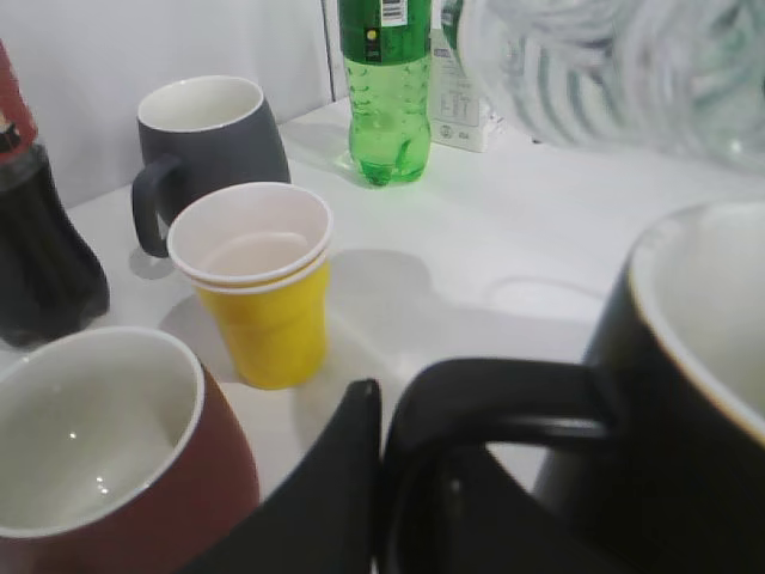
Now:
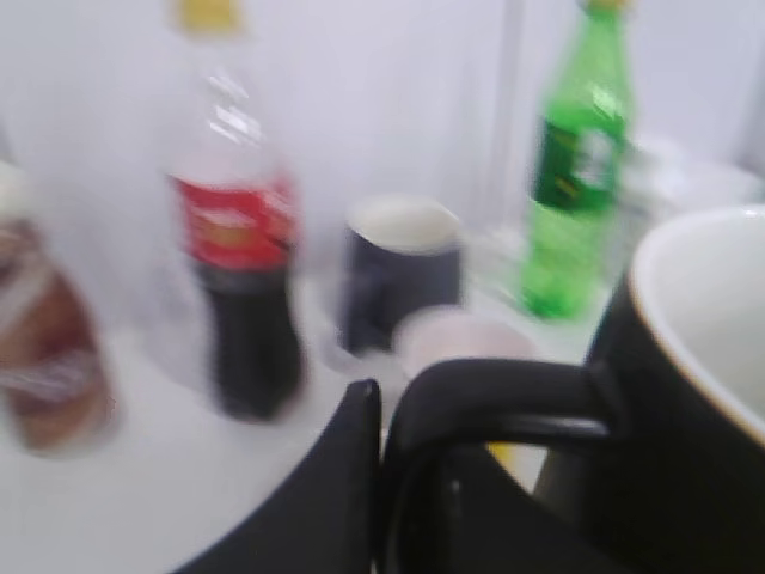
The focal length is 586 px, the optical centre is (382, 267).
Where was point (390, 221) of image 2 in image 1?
[188, 103]
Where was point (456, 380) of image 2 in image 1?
on the gripper
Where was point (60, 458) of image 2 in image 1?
out of view
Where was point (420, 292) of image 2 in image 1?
[227, 178]
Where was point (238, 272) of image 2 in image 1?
out of view
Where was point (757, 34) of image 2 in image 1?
out of view
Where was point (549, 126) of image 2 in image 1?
out of view
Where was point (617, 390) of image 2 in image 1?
on the gripper
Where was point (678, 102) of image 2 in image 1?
out of view
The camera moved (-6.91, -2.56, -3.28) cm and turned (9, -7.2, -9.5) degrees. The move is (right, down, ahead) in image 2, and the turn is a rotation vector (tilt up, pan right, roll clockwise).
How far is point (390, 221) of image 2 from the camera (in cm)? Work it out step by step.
In image 1: (188, 103)
Lens distortion: small
Corrected for the turn = (188, 103) rotated by (-9, 7.2, 9.5) degrees = (292, 180)
Disparity in x = 292 − 390 = -98 px
Pixels from centre = 292 − 382 = -90 px
Depth = (focal length × move right − pixels from centre × move ahead) ÷ disparity = (586 × (-6.91) − (-90) × (-3.28)) ÷ (-98) = (-4049.26 − 295.2) ÷ (-98) = -4344.46 ÷ (-98) = 44.3 cm
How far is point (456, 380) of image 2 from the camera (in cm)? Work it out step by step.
In image 1: it moves with the camera, so can't triangulate
Estimated depth ≈ 8.4 cm
